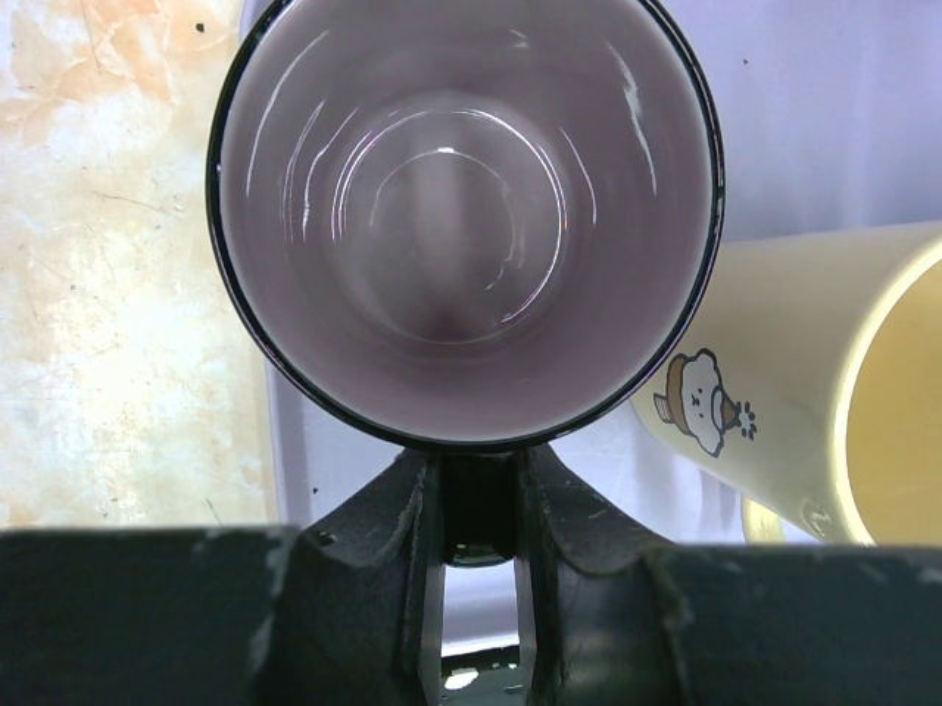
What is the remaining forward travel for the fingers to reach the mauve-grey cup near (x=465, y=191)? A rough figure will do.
6 centimetres.
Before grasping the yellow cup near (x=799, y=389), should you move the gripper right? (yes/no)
Yes.
